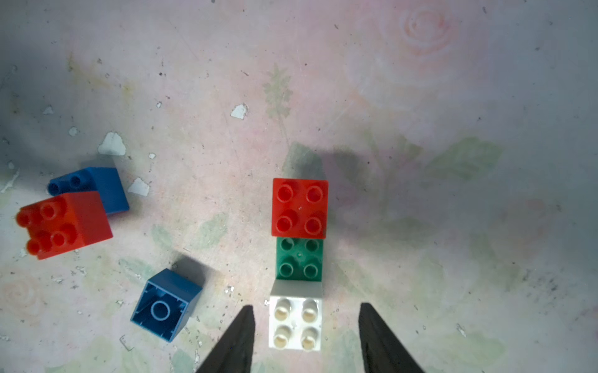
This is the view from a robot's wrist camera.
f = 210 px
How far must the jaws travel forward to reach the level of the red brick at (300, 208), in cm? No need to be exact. 4 cm
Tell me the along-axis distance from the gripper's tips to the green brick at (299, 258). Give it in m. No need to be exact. 0.04 m
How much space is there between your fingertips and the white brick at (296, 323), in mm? 31 mm
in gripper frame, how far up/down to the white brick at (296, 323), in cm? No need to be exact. 3 cm down
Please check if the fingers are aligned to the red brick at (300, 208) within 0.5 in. no
